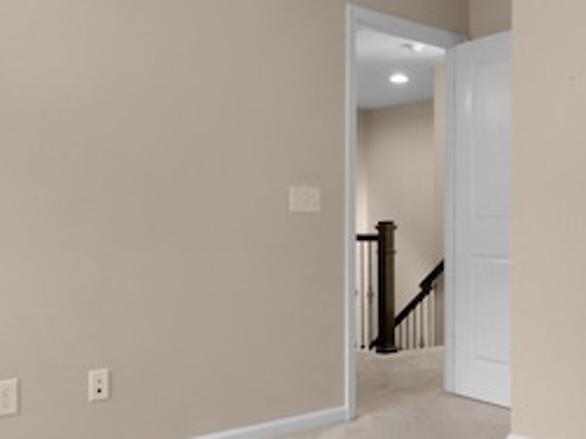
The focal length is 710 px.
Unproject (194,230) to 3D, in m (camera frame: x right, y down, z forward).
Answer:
(-0.41, 0.04, 3.27)

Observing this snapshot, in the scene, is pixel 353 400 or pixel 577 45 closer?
pixel 577 45

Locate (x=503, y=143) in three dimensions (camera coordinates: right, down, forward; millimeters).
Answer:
(1204, -432, 3902)

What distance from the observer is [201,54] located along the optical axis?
3.31 meters

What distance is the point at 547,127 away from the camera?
2.93 metres

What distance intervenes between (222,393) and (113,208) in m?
0.96

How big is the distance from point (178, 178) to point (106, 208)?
34cm

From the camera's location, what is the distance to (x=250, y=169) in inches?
136

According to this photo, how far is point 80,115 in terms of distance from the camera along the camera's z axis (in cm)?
301

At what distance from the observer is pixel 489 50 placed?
13.0 ft

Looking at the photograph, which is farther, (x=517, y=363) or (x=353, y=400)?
(x=353, y=400)

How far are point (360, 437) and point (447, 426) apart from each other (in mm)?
469

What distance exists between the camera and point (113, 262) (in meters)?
3.07

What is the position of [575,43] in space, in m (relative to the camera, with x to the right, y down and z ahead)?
(1.18, -0.74, 2.81)

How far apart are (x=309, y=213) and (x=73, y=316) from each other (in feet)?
3.94

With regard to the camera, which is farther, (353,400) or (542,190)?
(353,400)

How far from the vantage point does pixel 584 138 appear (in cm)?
277

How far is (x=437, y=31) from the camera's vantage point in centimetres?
411

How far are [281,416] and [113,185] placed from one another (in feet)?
4.44

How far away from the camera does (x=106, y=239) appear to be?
3.06 m

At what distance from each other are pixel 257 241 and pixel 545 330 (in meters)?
1.39
